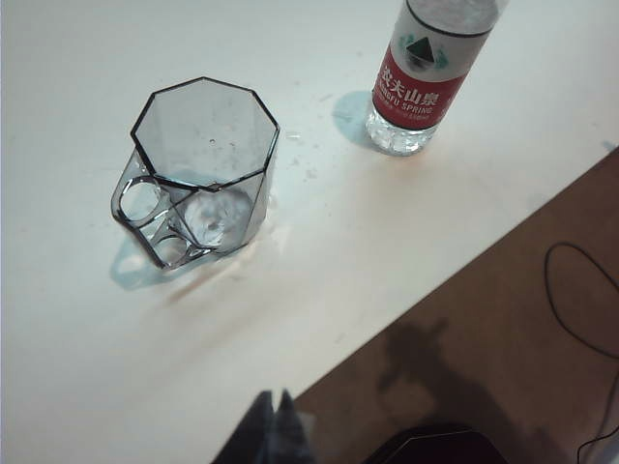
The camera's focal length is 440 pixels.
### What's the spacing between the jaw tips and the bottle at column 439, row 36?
Roughly 26.6cm.

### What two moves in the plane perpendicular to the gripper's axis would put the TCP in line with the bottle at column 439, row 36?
Right by 8.5cm / up by 5.3cm.

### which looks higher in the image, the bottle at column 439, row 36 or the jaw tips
The bottle at column 439, row 36.

